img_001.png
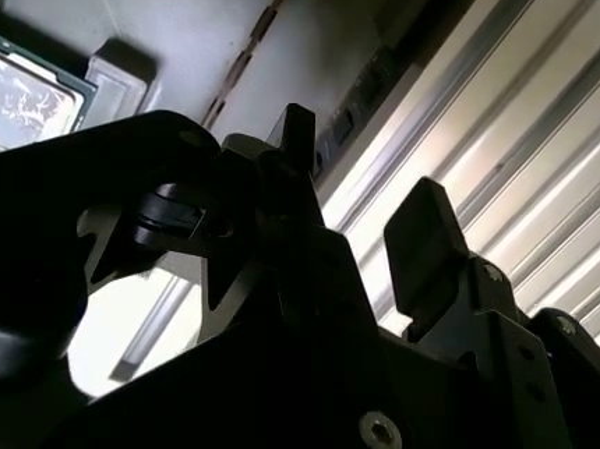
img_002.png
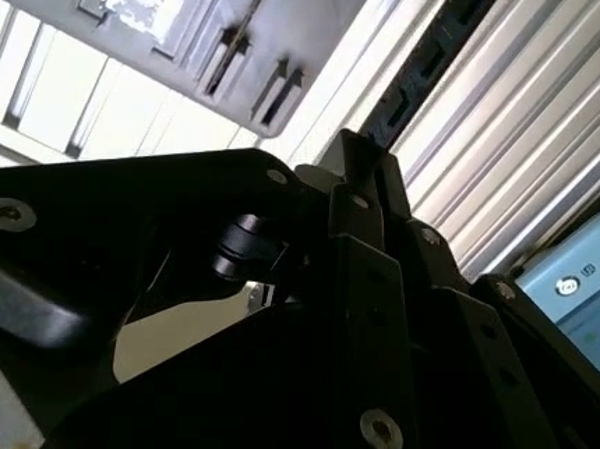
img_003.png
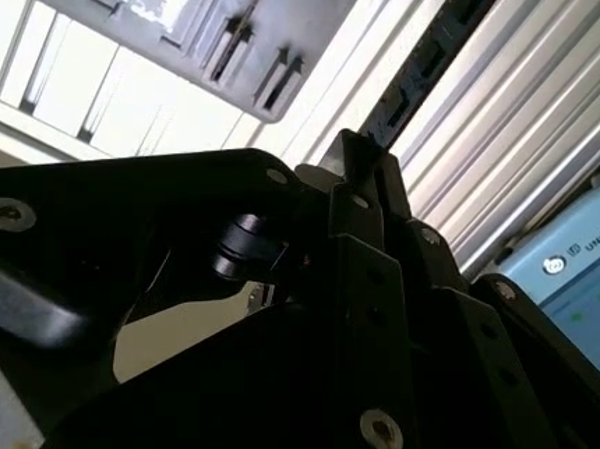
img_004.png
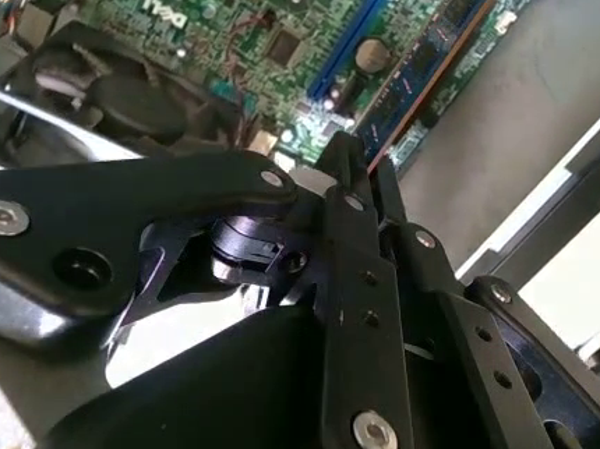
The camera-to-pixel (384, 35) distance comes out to 33 cm.
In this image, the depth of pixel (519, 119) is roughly 29 cm.
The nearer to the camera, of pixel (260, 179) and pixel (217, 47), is pixel (260, 179).
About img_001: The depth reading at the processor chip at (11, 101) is 17 cm.
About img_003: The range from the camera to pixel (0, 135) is 38 cm.
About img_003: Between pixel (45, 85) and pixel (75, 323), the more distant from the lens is pixel (45, 85).
